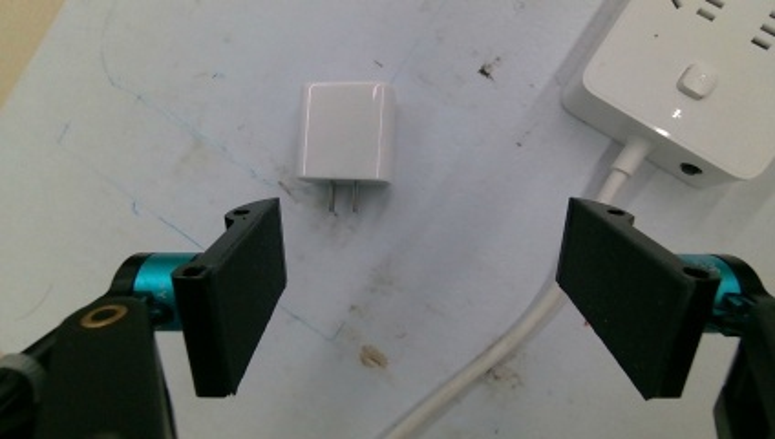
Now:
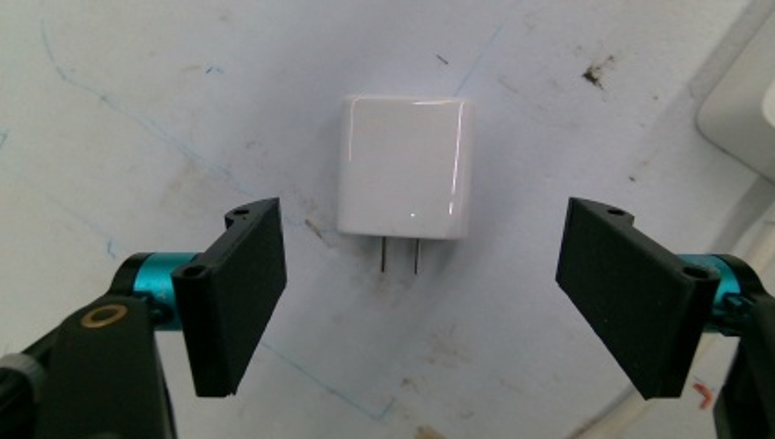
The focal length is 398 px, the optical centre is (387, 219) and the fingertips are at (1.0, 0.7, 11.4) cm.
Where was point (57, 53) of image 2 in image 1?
[110, 68]
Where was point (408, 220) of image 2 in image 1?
[346, 167]
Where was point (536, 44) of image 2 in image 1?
[444, 51]
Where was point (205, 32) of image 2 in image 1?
[213, 49]
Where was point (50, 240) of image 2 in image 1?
[91, 202]
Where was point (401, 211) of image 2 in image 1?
[341, 161]
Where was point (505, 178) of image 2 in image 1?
[426, 146]
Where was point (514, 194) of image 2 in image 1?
[433, 158]
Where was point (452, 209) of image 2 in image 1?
[377, 159]
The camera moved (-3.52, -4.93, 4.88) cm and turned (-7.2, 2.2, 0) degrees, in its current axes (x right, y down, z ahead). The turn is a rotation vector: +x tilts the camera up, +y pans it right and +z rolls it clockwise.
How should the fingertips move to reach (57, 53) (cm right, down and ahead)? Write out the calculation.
In image 1: (110, 68)
Lens distortion: small
Corrected for the turn = (110, 68) rotated by (7.2, -2.2, 0) degrees = (69, 2)
Shift in y = 2 - 53 = -51 px
Pixels from centre = 2 - 219 = -217 px
Depth = (focal length * move down - pixels from centre * move ahead) / shift = (398 * (-4.93) - (-217) * 4.88) / (-51) = (-1962.14 - (-1058.96)) / (-51) = -903.18 / (-51) = 17.7 cm
Right of the camera ~ -14.9 cm
Down from the camera ~ -7.4 cm
From the fingertips = (right, down, depth) - fingertips = (-14.9, -7.4, 17.7) - (1.0, 0.7, 11.4) = (-15.9, -8.1, 6.3) cm
Between the fingers? no
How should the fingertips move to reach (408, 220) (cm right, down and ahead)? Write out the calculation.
In image 1: (346, 167)
Lens distortion: small
Corrected for the turn = (346, 167) rotated by (7.2, -2.2, 0) degrees = (329, 115)
Shift in y = 115 - 220 = -105 px
Pixels from centre = 115 - 219 = -104 px
Depth = (focal length * move down - pixels from centre * move ahead) / shift = (398 * (-4.93) - (-104) * 4.88) / (-105) = (-1962.14 - (-507.52)) / (-105) = -1454.62 / (-105) = 13.9 cm
Right of the camera = (x - centre x) * depth / focal length = (408 - 387) * 13.9 / 398 = 0.7 cm
Down from the camera = (y - centre y) * depth / focal length = (220 - 219) * 13.9 / 398 = 0.0 cm
From the fingertips = (right, down, depth) - fingertips = (0.7, 0.0, 13.9) - (1.0, 0.7, 11.4) = (-0.3, -0.7, 2.5) cm
Between the fingers? no
